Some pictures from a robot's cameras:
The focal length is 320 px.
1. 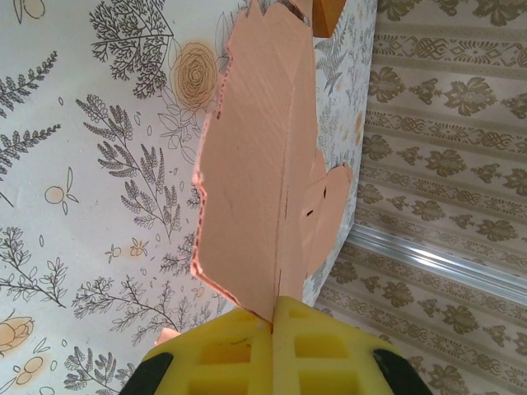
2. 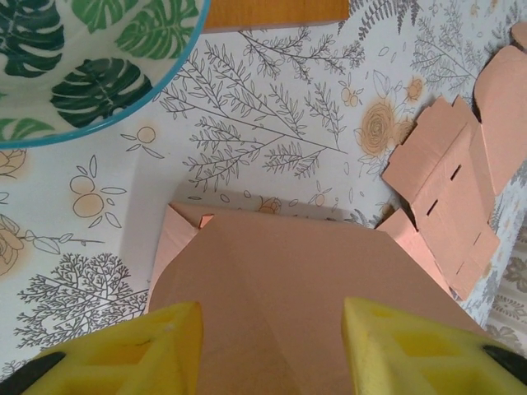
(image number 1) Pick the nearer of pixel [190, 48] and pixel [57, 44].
Pixel [57, 44].

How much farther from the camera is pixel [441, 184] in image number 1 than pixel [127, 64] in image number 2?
541 mm.

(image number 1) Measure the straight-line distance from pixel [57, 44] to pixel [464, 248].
Around 831 mm.

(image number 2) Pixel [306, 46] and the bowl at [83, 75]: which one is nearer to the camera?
The bowl at [83, 75].

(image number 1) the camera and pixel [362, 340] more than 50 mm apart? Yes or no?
Yes.

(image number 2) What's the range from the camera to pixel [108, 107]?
Around 96 mm.

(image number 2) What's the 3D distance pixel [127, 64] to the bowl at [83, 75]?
Around 17 mm.

